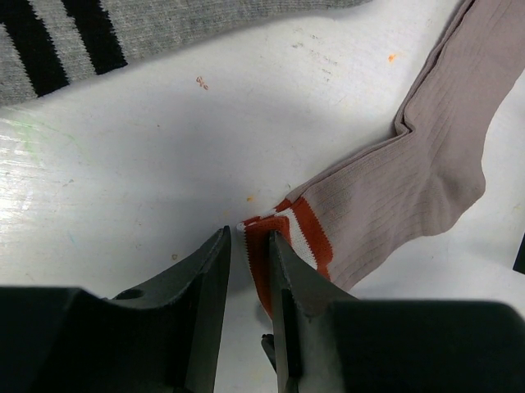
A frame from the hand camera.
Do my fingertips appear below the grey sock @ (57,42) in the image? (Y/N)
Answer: Y
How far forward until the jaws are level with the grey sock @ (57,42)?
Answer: 1.7 cm
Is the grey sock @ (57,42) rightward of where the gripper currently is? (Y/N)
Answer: N
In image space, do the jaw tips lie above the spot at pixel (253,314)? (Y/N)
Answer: Y
